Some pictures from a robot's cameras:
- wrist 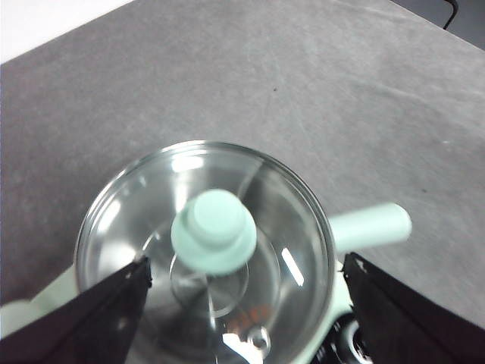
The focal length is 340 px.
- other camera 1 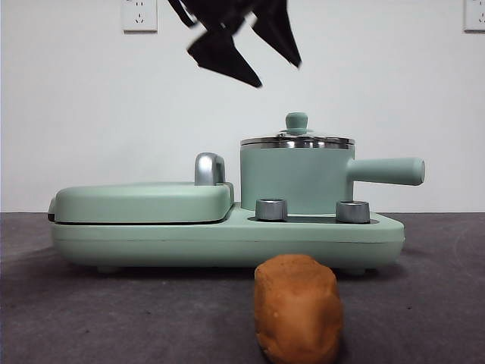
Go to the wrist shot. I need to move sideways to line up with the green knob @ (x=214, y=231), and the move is 1.9 centimetres left.
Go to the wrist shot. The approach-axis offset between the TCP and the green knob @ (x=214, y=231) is 5.5 centimetres.
